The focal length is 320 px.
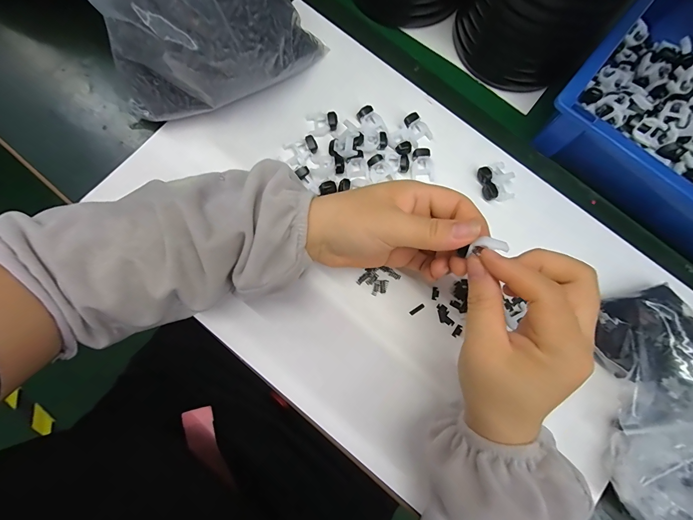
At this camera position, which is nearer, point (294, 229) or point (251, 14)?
point (294, 229)

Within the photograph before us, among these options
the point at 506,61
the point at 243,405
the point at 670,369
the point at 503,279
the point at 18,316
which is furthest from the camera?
the point at 243,405

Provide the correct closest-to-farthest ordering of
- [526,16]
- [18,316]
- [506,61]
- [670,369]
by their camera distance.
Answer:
1. [18,316]
2. [670,369]
3. [526,16]
4. [506,61]

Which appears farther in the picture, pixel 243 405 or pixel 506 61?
pixel 243 405

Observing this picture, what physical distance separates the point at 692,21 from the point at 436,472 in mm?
525

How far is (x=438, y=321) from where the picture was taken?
292 millimetres

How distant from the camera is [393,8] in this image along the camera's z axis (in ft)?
1.18

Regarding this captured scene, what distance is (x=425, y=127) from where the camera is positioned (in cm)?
31.8

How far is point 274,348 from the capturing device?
0.28 m

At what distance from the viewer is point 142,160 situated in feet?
1.01

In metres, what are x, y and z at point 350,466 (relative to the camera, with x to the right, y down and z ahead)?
(0.005, 0.271, 0.426)

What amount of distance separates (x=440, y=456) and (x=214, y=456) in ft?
0.76

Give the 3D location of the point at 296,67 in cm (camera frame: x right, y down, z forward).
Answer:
(-4.8, -18.1, 30.6)

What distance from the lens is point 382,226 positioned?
203 millimetres

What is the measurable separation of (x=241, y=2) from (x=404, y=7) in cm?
19.0

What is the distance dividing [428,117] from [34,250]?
0.34 metres

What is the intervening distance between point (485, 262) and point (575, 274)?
0.158 feet

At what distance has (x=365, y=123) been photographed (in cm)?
31.6

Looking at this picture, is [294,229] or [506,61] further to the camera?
[506,61]

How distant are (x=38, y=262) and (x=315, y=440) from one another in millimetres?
375

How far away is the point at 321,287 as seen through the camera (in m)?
0.28

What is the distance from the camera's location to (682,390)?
11.19 inches

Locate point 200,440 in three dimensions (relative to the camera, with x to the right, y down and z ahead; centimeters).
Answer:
(-14.6, 18.0, 32.4)
